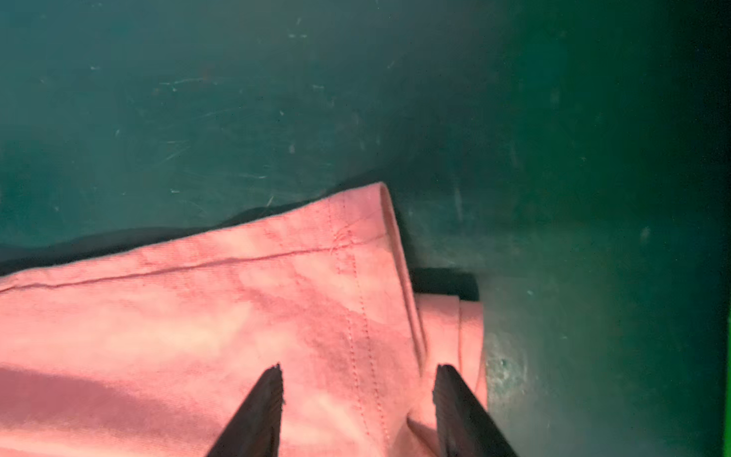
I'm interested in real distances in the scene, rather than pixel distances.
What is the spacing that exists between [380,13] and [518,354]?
0.426 feet

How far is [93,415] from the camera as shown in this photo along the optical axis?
0.516 feet

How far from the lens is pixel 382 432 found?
0.128m

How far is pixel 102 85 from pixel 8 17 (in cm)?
5.0

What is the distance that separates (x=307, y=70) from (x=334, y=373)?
10.7cm

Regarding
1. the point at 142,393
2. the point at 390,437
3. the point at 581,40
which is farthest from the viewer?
the point at 142,393

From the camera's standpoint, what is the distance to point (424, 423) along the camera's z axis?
0.135m

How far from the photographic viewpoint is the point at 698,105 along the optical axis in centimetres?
11.0

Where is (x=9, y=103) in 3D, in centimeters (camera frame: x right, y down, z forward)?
(-15.9, -5.2, 13.8)

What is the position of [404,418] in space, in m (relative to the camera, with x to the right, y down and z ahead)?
(0.014, 0.066, 0.133)

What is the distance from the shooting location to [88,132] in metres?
0.137

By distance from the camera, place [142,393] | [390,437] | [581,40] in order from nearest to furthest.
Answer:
1. [581,40]
2. [390,437]
3. [142,393]

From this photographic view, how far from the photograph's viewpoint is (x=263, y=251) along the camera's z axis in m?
0.137

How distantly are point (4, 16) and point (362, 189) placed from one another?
0.550ft

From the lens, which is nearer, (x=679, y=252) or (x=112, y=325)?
(x=679, y=252)

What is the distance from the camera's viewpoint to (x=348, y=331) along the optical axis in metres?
0.132

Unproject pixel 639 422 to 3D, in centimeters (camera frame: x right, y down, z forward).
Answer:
(10.3, 6.8, 13.8)

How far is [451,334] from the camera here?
0.422 ft

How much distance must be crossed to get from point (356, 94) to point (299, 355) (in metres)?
0.097

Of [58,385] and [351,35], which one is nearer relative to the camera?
[351,35]

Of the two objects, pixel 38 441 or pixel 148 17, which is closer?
pixel 148 17

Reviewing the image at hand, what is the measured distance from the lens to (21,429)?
0.527 ft

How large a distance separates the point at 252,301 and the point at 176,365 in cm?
5.0
